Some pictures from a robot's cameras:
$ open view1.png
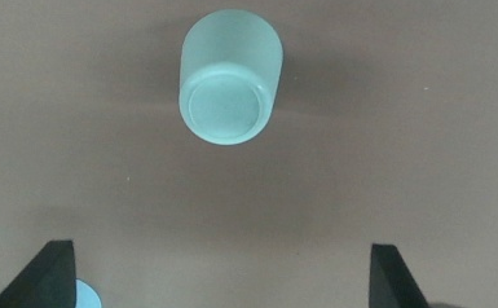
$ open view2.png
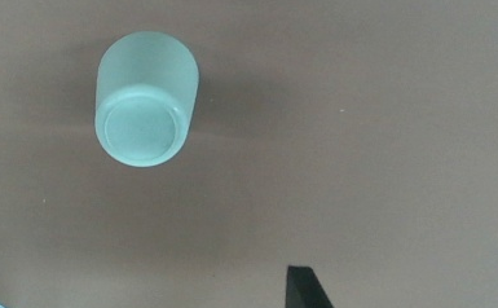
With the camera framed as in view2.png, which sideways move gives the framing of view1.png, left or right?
Left.
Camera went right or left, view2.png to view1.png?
Left.
